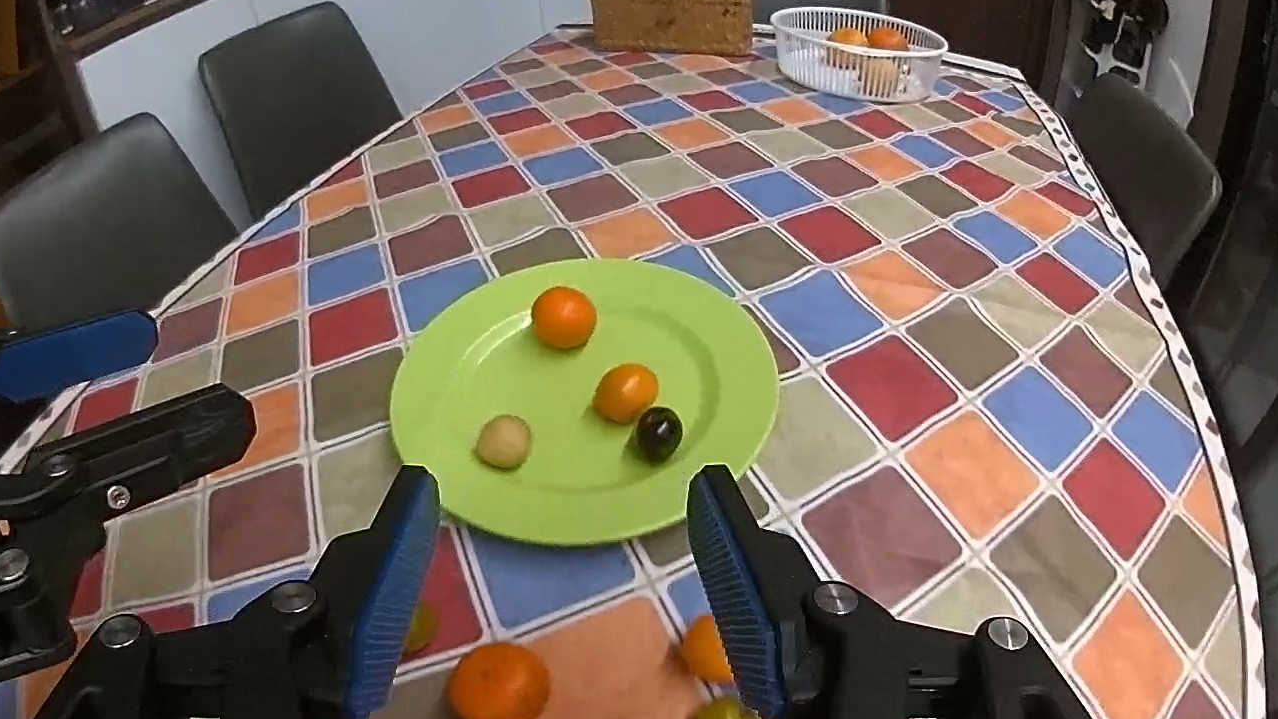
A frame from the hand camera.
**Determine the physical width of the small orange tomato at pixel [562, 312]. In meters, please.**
The small orange tomato at pixel [562, 312]: about 0.039 m.

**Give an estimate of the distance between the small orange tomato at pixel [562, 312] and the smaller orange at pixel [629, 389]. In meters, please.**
It's about 0.071 m.

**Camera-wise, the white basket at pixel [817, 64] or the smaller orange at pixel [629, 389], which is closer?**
The smaller orange, it seems.

